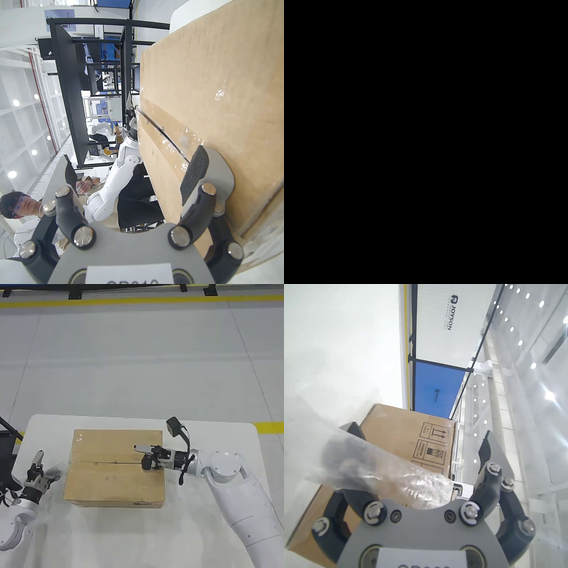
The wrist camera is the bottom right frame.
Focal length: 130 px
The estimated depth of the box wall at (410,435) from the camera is 22 cm.
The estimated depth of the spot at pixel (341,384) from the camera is 16 cm.
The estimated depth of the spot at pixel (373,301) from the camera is 17 cm.
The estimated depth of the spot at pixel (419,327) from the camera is 188 cm.
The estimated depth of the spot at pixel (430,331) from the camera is 188 cm.
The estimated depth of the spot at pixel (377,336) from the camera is 21 cm.
